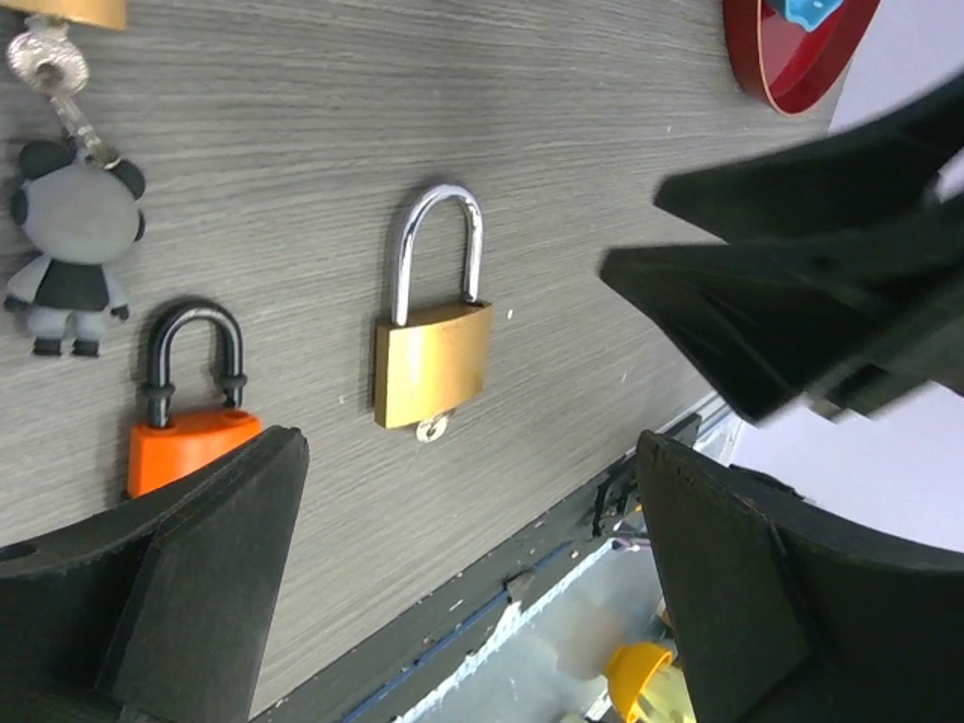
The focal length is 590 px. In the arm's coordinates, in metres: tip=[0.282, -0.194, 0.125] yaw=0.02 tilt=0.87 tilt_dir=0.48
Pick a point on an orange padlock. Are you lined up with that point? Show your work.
Orange padlock: pixel (189, 443)
Spot straight below the gripper: (247, 307)
Error right in the image ≈ -0.038 m
Error up in the image ≈ -0.031 m
Image right, in the arm's axes = (cos(yaw), sin(yaw)) = (cos(0.02), sin(0.02)) = (1.000, 0.020)
Image up, in the arm's axes = (-sin(yaw), cos(yaw)) = (-0.020, 1.000)
Move = error right · image right + error up · image up = -0.038 · (1.000, 0.020) + (-0.031) · (-0.020, 1.000) = (-0.037, -0.032) m
Target = tip + move = (0.282, -0.194) + (-0.037, -0.032) = (0.245, -0.226) m
Length of the move = √((-0.037)² + (-0.032)²) = 0.049 m
Lined up (within 0.02 m)? 0.049 ≥ 0.02, so no
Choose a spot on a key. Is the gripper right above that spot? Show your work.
Key: pixel (433, 430)
Spot straight below the gripper: (247, 307)
Error right in the image ≈ 0.085 m
Error up in the image ≈ -0.100 m
Image right, in the arm's axes = (cos(yaw), sin(yaw)) = (cos(0.02), sin(0.02)) = (1.000, 0.020)
Image up, in the arm's axes = (-sin(yaw), cos(yaw)) = (-0.020, 1.000)
Move = error right · image right + error up · image up = 0.085 · (1.000, 0.020) + (-0.100) · (-0.020, 1.000) = (0.087, -0.098) m
Target = tip + move = (0.282, -0.194) + (0.087, -0.098) = (0.369, -0.292) m
Length of the move = √(0.087² + (-0.098)²) = 0.131 m
Lined up (within 0.02 m)? 0.131 ≥ 0.02, so no
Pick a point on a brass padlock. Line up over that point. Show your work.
Brass padlock: pixel (433, 360)
Spot straight below the gripper: (247, 307)
Error right in the image ≈ 0.075 m
Error up in the image ≈ -0.048 m
Image right, in the arm's axes = (cos(yaw), sin(yaw)) = (cos(0.02), sin(0.02)) = (1.000, 0.020)
Image up, in the arm's axes = (-sin(yaw), cos(yaw)) = (-0.020, 1.000)
Move = error right · image right + error up · image up = 0.075 · (1.000, 0.020) + (-0.048) · (-0.020, 1.000) = (0.076, -0.046) m
Target = tip + move = (0.282, -0.194) + (0.076, -0.046) = (0.358, -0.240) m
Length of the move = √(0.076² + (-0.046)²) = 0.089 m
Lined up before the move (within 0.02 m)? 0.089 ≥ 0.02, so no
